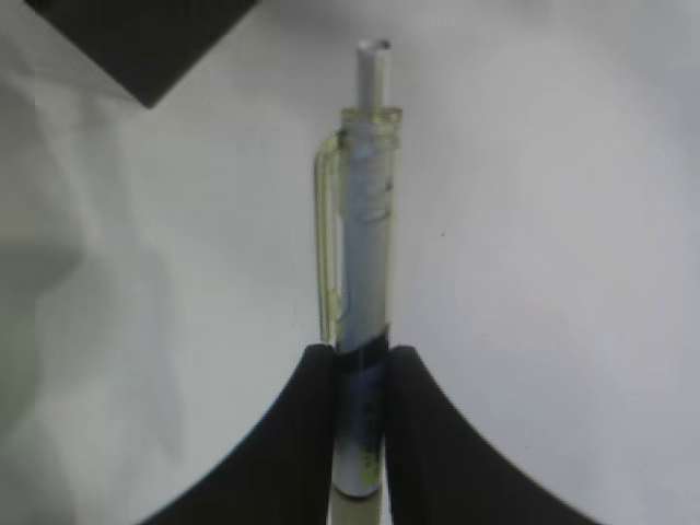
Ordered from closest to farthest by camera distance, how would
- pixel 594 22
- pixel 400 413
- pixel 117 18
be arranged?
pixel 400 413
pixel 117 18
pixel 594 22

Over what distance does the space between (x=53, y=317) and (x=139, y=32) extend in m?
0.114

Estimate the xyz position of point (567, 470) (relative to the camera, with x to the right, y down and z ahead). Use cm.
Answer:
(10.3, 10.7, 25.7)

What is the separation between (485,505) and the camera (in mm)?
64

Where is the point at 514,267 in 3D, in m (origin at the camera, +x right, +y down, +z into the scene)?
(0.074, 0.010, 0.245)

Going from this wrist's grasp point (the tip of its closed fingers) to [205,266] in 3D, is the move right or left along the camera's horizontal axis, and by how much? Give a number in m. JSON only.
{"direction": "left", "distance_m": 0.062}

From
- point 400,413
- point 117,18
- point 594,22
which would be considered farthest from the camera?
point 594,22

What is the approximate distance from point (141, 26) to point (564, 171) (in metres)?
0.187

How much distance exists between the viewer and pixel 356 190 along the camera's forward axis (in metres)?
0.098

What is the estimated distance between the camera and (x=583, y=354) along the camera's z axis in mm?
254

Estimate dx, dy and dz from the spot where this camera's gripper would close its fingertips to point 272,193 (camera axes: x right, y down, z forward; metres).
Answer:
(-0.034, -0.053, 0.101)

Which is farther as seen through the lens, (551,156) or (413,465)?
(551,156)

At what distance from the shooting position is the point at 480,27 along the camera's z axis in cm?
23.2

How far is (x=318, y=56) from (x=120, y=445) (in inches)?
6.97

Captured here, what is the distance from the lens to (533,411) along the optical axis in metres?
0.252

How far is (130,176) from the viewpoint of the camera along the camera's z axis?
21.1 centimetres

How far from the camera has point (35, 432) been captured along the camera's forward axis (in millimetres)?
213

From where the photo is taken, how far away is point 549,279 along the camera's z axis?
0.815 ft

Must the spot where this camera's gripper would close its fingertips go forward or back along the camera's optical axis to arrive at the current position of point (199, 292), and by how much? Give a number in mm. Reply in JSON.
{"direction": "forward", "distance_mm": 99}

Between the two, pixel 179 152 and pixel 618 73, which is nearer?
pixel 179 152

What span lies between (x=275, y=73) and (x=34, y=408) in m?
0.162

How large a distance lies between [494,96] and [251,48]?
0.106 metres

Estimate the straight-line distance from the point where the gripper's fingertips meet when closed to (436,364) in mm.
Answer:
128

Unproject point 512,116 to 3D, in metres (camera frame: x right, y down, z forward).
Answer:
(0.071, -0.057, 0.238)

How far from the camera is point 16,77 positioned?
0.200 meters

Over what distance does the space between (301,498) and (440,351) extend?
0.181 meters

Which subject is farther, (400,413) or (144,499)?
(144,499)
